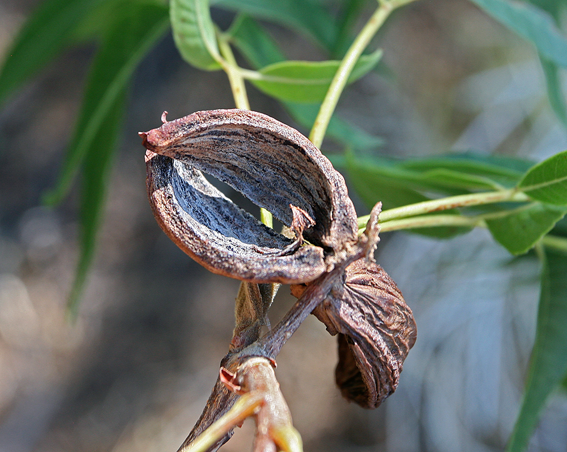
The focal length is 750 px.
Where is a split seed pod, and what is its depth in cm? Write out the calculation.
Location: (261, 181)
Endpoints: (140, 133), (346, 245)
Span in pixels = √((346 − 140)² + (245 − 133)²) = 234 px
True span ≈ 4.1 cm
Depth = focal length × true span / span in pixels = 750 × 4.1 / 234 = 13.1 cm
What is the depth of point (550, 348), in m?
0.189
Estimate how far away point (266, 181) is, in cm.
13.6
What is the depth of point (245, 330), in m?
0.129
